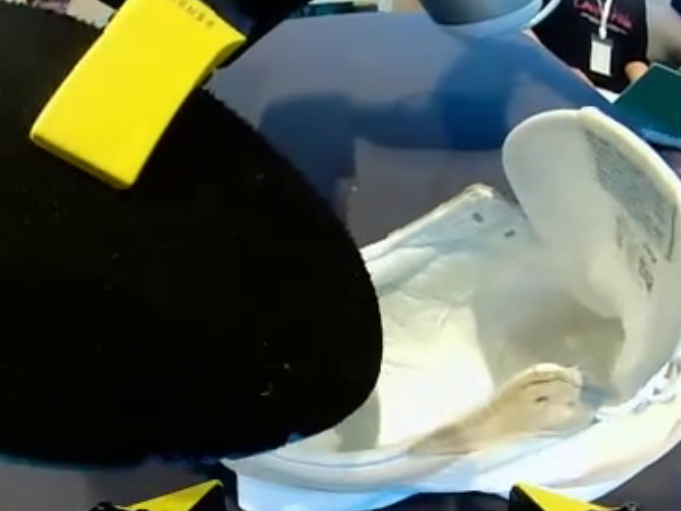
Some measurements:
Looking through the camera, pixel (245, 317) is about 7 centimeters away.
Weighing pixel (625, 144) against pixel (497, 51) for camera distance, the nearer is pixel (625, 144).
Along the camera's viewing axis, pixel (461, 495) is 16 centimeters out.
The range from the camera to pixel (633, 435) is 12 centimeters.
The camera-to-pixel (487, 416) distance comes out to 9 centimeters.
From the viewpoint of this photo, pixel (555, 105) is 44 centimeters away.
